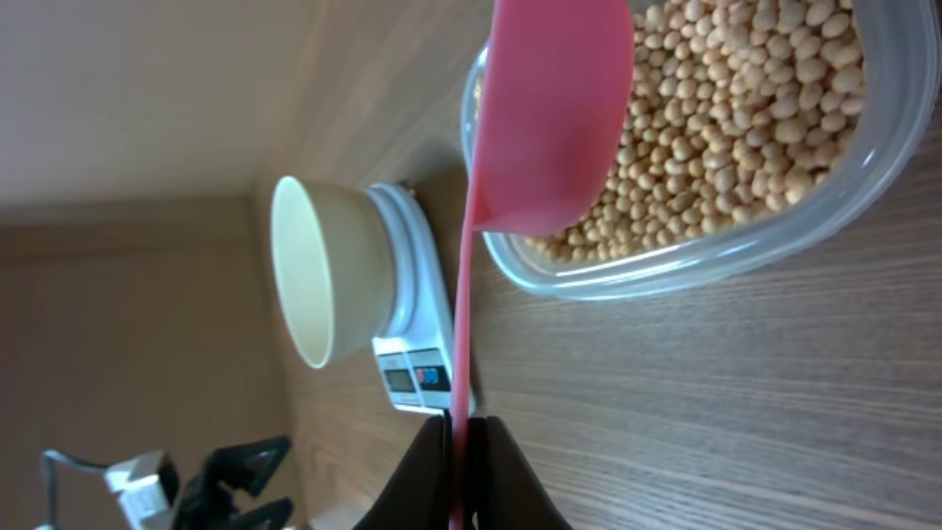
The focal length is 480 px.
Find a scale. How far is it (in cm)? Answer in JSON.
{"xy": [414, 345], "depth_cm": 42.9}
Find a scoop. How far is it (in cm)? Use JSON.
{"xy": [561, 53], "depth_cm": 10.9}
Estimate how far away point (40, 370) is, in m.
0.918
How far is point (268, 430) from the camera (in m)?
1.081
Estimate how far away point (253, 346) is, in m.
1.096
